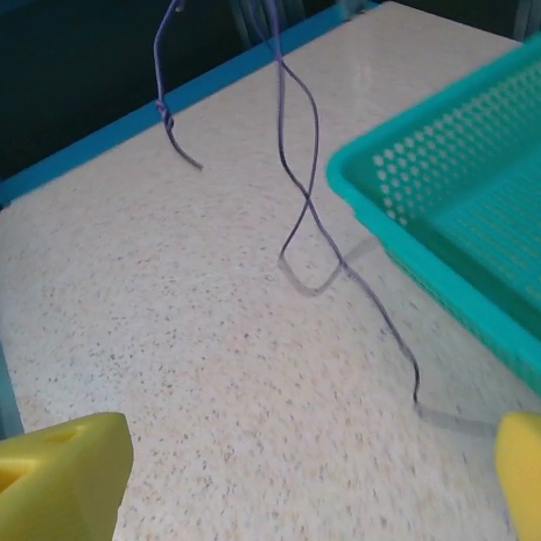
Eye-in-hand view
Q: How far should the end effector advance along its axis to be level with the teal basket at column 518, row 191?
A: Roughly 0.344 meters
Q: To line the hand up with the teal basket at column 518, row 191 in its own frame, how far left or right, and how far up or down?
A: 0.195 meters right; 0.053 meters down
